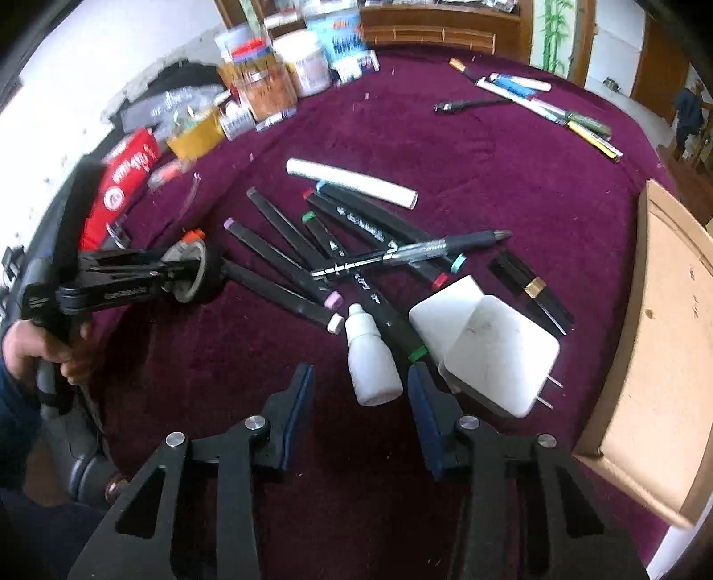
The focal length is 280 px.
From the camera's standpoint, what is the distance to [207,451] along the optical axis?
6.7cm

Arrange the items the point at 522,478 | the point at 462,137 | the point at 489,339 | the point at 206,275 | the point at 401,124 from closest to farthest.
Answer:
the point at 522,478 < the point at 489,339 < the point at 206,275 < the point at 462,137 < the point at 401,124

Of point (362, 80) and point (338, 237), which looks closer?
point (338, 237)

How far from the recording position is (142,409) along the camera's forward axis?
18.4 cm

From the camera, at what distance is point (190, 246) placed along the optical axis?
218 mm

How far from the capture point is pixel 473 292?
0.15 meters

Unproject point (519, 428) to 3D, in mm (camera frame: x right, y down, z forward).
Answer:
(101, 79, 136)

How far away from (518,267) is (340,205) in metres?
0.15

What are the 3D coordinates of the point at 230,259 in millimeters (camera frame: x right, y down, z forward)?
(-118, -39, 232)

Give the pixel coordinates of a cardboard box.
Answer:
(660, 339)

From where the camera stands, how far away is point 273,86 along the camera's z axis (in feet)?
0.95

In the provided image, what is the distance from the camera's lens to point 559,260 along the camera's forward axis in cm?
17.5

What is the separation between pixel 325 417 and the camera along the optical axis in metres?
0.16

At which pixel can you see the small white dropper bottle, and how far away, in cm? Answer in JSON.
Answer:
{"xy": [372, 362], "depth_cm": 14.7}

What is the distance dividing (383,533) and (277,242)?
237 mm

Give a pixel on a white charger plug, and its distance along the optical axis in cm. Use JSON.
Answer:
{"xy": [499, 353], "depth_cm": 11.3}

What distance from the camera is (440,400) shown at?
9.1 centimetres

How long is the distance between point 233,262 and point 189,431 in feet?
0.48

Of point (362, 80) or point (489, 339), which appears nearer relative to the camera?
point (489, 339)

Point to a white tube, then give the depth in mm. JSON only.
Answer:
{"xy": [352, 181], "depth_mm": 228}

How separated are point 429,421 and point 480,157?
260mm

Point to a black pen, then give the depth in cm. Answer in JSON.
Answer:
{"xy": [415, 252], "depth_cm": 17.3}
